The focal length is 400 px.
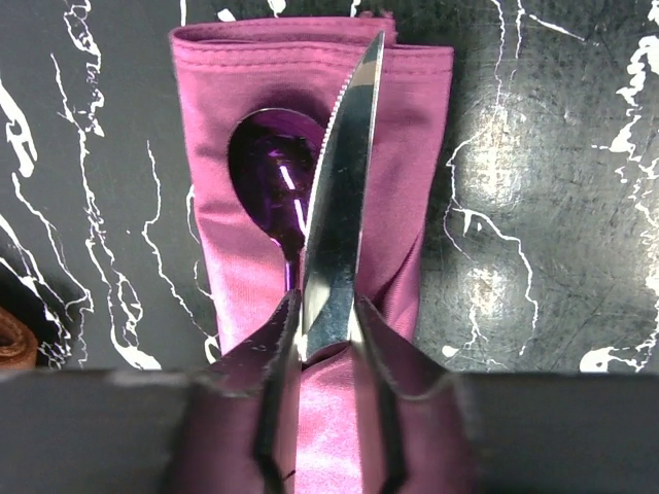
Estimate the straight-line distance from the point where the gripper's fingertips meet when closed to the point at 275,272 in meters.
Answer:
0.024

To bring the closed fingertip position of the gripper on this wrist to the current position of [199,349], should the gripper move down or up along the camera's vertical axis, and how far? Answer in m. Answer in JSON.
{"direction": "down", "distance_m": 0.029}

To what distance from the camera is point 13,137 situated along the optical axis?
0.176 metres

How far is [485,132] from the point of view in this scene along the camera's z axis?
13.4cm

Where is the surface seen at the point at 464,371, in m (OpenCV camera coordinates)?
(0.026, 0.023, 0.079)

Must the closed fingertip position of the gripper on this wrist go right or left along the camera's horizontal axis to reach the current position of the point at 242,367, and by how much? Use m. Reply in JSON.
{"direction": "left", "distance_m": 0.017}

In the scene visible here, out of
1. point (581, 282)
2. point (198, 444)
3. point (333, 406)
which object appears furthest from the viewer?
point (333, 406)

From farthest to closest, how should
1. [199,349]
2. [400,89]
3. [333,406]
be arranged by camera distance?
1. [199,349]
2. [333,406]
3. [400,89]

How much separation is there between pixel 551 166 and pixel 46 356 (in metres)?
0.270

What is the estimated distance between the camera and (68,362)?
0.227 meters

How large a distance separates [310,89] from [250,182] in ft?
0.116

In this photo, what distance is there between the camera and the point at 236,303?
16.3cm

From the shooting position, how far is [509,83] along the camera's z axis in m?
0.127

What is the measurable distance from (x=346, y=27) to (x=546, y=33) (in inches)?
2.36

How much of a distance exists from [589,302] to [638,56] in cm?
8.2

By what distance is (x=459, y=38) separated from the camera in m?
0.125

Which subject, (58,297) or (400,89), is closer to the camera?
(400,89)

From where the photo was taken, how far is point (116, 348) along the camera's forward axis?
0.700ft

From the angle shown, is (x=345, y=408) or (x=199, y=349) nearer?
(x=345, y=408)

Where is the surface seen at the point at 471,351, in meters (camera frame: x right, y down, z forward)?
(0.057, 0.041, 0.167)

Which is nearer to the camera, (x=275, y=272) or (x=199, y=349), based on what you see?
(x=275, y=272)

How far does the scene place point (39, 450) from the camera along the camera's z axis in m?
0.030

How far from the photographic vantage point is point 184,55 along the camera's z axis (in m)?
0.126

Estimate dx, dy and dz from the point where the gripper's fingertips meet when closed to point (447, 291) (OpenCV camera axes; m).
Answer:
(0.047, -0.003, 0.010)

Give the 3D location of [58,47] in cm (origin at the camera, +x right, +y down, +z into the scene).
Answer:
(-10.7, -7.9, 15.5)

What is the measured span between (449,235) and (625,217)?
5.8cm

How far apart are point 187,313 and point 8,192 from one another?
102 millimetres
